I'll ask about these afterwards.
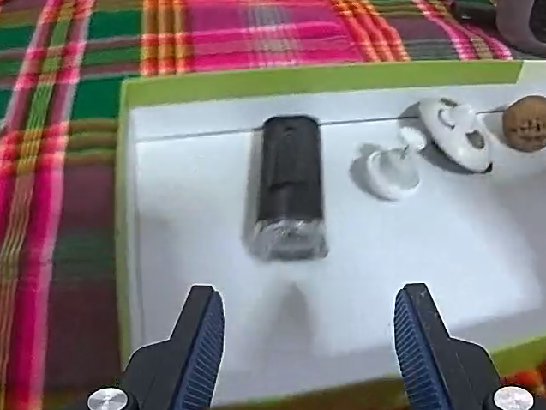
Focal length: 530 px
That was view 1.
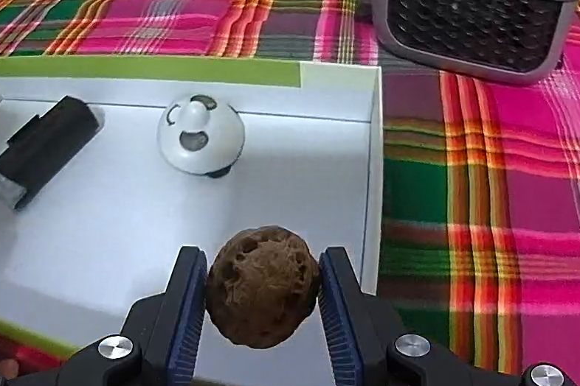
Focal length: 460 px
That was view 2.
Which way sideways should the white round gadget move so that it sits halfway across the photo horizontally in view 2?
right
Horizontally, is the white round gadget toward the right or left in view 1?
right
